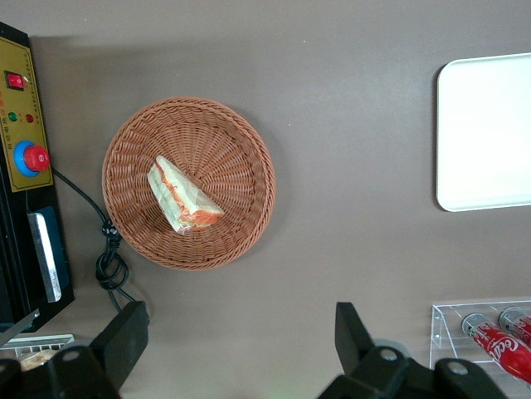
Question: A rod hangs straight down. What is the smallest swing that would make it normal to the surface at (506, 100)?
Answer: around 0°

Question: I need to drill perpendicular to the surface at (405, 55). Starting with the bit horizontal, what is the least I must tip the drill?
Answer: around 90°

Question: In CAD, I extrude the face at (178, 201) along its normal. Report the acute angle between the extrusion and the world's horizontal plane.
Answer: around 48°

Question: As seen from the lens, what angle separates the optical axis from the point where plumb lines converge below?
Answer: around 10°

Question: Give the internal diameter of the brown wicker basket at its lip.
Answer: around 10.7 inches

